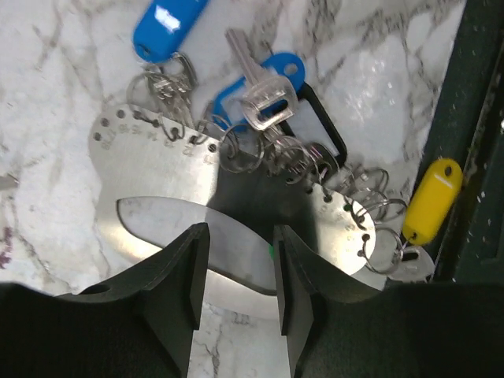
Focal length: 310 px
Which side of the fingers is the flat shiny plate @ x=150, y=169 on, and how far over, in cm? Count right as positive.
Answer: -4.7
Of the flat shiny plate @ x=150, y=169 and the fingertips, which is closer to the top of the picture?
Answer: the flat shiny plate @ x=150, y=169
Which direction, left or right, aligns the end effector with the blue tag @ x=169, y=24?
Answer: left
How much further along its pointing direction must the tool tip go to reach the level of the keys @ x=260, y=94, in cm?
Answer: 4.4
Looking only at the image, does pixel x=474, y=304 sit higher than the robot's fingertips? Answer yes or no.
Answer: no
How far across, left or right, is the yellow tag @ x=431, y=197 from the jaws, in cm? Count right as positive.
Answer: 9.7
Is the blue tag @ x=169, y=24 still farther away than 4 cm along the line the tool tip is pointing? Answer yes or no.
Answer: yes
